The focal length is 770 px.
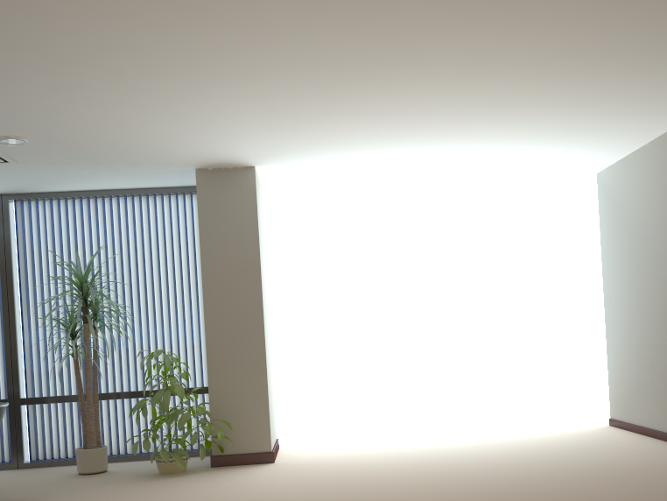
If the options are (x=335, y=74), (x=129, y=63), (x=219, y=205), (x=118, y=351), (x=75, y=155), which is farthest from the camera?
(x=118, y=351)

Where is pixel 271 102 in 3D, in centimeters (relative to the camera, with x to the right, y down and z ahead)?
(-46, -111, 605)

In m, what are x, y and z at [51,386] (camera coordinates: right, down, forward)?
(-3.17, 1.53, 8.74)

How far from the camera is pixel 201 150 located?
7.37m

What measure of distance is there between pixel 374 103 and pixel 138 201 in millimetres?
3802

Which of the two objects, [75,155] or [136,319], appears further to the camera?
[136,319]

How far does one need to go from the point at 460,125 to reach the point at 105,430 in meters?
5.16

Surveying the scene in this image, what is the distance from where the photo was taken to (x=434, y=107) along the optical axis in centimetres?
636

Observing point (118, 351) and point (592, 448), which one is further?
point (118, 351)

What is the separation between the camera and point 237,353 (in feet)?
25.9

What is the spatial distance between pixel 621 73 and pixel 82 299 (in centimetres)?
543

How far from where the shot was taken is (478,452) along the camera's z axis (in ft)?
24.8

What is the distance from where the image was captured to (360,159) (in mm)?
8038

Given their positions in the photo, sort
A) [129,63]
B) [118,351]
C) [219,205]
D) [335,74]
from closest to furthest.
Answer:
[129,63]
[335,74]
[219,205]
[118,351]

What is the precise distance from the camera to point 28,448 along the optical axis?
28.5 feet

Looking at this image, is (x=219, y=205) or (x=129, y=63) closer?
(x=129, y=63)

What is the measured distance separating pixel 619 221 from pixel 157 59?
5.64m

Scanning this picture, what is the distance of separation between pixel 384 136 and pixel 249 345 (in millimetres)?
2510

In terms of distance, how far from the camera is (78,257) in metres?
7.86

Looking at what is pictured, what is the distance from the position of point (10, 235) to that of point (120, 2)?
529 cm

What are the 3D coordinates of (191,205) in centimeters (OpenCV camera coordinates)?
(-162, -50, 906)

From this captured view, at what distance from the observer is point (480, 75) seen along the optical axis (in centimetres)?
565

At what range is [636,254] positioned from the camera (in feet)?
26.8
